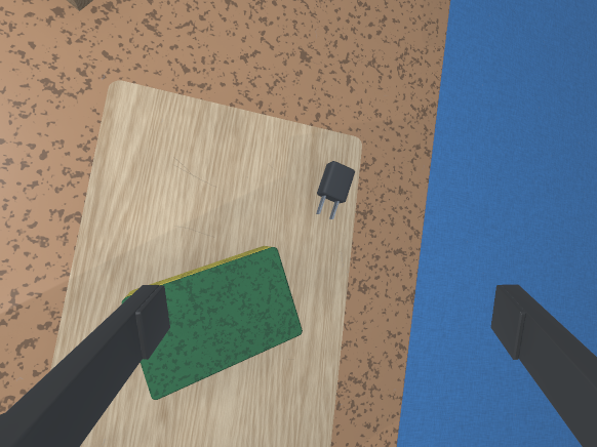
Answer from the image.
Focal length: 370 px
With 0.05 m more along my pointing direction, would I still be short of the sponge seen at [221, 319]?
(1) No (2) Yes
(2)
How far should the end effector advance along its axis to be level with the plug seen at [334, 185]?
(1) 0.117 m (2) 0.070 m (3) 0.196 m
(3)
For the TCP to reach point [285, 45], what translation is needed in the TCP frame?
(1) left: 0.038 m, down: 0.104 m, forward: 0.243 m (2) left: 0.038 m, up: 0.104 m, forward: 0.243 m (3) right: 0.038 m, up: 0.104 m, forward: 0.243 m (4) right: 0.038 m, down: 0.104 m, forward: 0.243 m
(2)
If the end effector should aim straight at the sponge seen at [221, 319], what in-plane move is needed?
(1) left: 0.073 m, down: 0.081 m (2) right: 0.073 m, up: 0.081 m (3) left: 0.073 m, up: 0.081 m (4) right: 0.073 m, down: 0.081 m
(1)
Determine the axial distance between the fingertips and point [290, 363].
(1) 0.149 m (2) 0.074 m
(1)
